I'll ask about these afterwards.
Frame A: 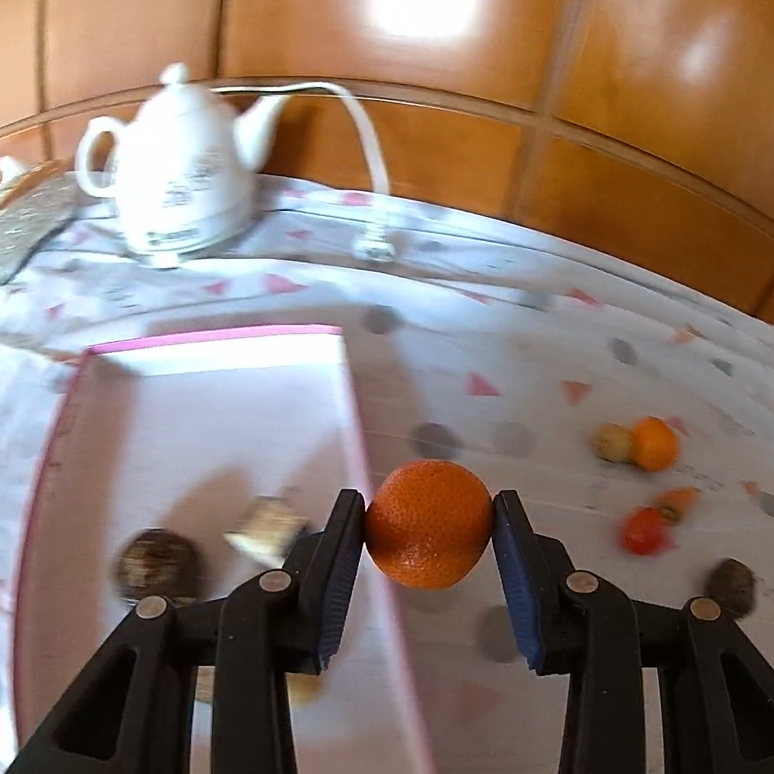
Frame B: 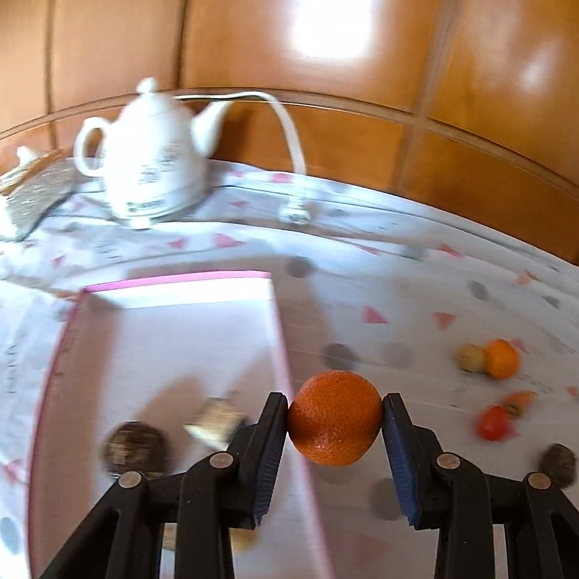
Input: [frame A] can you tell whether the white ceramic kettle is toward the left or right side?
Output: left
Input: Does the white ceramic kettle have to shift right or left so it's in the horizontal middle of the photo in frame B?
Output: right
